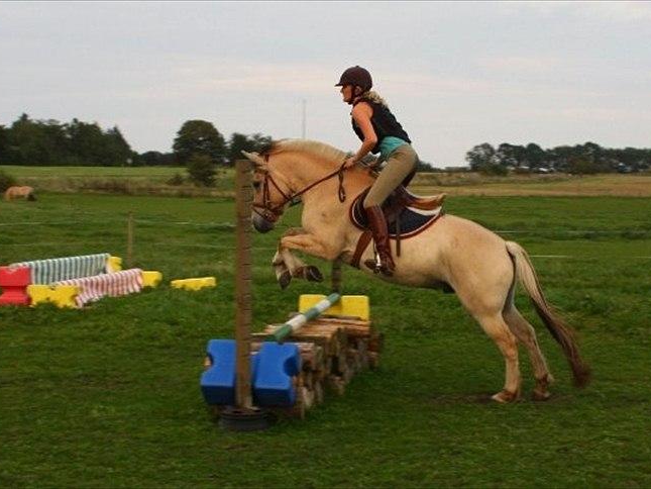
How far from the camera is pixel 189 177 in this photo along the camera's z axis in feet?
123

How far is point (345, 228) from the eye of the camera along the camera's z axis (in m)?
7.63

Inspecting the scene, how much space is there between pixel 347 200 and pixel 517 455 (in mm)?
2547

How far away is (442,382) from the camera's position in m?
8.72

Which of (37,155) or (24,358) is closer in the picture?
(24,358)

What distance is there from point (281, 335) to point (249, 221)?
3.13 feet

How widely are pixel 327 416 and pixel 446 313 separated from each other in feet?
17.5

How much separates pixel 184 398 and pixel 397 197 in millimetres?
2464

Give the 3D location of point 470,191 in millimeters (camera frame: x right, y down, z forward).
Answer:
(6671, -2432, 42564)

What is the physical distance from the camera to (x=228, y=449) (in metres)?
6.33

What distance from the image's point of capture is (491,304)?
7.55m

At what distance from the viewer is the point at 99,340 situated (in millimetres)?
10659

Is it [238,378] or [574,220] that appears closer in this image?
[238,378]

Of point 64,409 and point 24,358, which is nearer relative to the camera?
point 64,409

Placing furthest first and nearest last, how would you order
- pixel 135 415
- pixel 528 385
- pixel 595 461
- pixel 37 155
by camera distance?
pixel 37 155 > pixel 528 385 > pixel 135 415 > pixel 595 461

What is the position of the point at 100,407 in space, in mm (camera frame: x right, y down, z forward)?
(-1813, 1313, 7456)

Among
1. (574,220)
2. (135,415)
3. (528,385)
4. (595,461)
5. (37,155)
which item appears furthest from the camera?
(37,155)

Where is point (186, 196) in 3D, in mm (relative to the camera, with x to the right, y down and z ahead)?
(-5886, -2026, 39128)

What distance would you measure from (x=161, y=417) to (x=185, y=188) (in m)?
32.8

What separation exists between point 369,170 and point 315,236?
2.45ft

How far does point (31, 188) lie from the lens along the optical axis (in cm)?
4062

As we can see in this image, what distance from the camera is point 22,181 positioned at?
43.7m

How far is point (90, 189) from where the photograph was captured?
4385 cm
